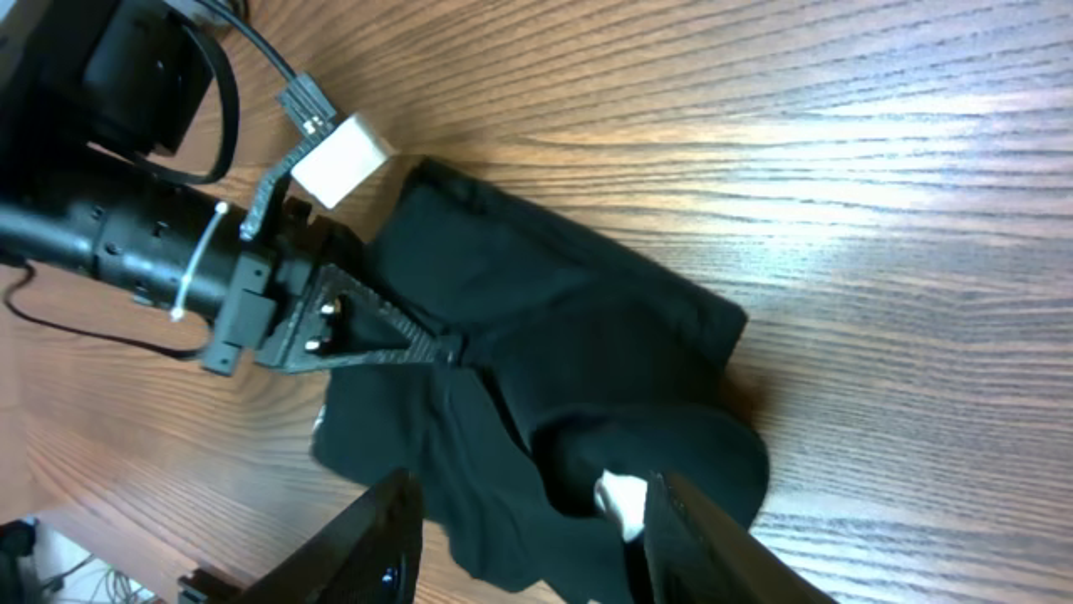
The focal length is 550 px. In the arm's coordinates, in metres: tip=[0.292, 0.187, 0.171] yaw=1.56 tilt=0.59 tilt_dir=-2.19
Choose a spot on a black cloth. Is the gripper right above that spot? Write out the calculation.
Black cloth: at (575, 395)
Spot straight below the gripper: (719, 339)
Offset right in the image ≈ -0.064 m
Offset up in the image ≈ -0.030 m
Image right, in the arm's axes = (cos(yaw), sin(yaw)) = (cos(1.56), sin(1.56)) = (0.011, 1.000)
Image up, in the arm's axes = (-sin(yaw), cos(yaw)) = (-1.000, 0.011)
Move = offset right · image right + offset up · image up = -0.064 · (0.011, 1.000) + (-0.030) · (-1.000, 0.011) = (0.029, -0.064) m
New position = tip + move = (0.292, 0.187) + (0.029, -0.064) = (0.321, 0.123) m
Length of the move = √(0.029² + (-0.064)²) = 0.070 m
Lined up (within 0.02 m)? 0.070 ≥ 0.02, so no
